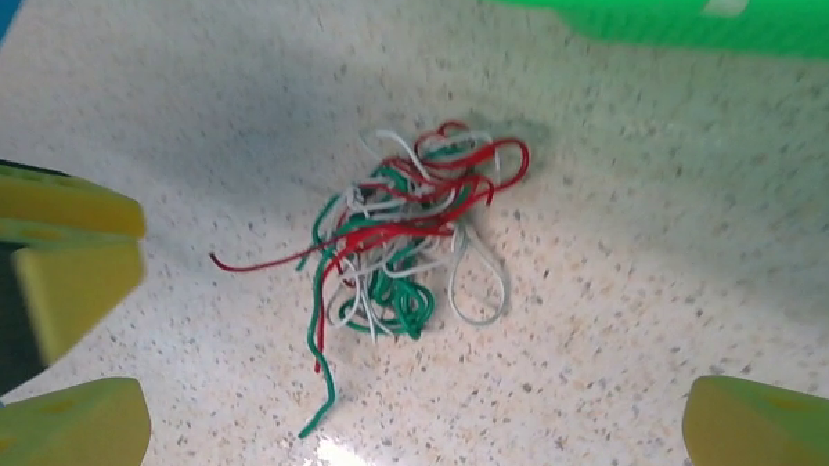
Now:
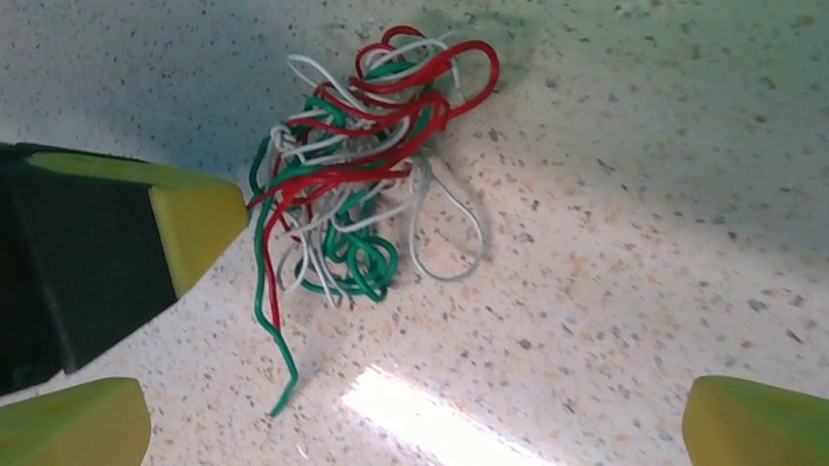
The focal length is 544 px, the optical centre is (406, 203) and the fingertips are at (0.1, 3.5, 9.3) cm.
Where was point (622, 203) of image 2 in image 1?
[615, 279]
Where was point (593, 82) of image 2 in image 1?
[599, 183]
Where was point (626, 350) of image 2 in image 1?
[610, 399]
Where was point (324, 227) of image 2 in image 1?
[371, 275]
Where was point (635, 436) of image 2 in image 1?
out of view
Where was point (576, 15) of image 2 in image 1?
[590, 131]
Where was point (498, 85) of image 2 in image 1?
[525, 175]
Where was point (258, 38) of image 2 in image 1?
[329, 114]
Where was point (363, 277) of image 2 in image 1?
[405, 316]
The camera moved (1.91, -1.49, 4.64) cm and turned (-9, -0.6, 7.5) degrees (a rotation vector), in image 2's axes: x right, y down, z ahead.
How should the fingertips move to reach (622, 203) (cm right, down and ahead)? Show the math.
Same point in image 1: (615, 279)
Lens distortion: small
Without the rotation = (615, 279) rotated by (9, 0.6, -7.5) degrees = (623, 165)
Shift in y = 165 - 203 = -38 px
Pixels from centre = 165 - 203 = -38 px
Depth = (focal length * move down - pixels from centre * move ahead) / shift = (544 * (-1.49) - (-38) * 4.64) / (-38) = (-810.56 - (-176.32)) / (-38) = -634.24 / (-38) = 16.7 cm
Right of the camera = (x - centre x) * depth / focal length = (622 - 406) * 16.7 / 544 = 6.6 cm
Down from the camera = (y - centre y) * depth / focal length = (203 - 203) * 16.7 / 544 = 0.0 cm
Offset = (right, down, depth) - fingertips = (6.6, 0.0, 16.7) - (0.1, 3.5, 9.3) = (6.5, -3.5, 7.4) cm
Between the fingers? no
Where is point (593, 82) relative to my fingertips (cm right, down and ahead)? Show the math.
Same point in image 1: (599, 183)
Lens distortion: small, but there's too little parallax to triangulate reliably
Estimated depth ~ 18.0 cm
Right of the camera = (x - centre x) * depth / focal length = (593 - 406) * 18.0 / 544 = 6.2 cm
Down from the camera = (y - centre y) * depth / focal length = (82 - 203) * 18.0 / 544 = -4.0 cm
Offset = (right, down, depth) - fingertips = (6.2, -4.0, 18.0) - (0.1, 3.5, 9.3) = (6.1, -7.5, 8.7) cm
Between the fingers? no
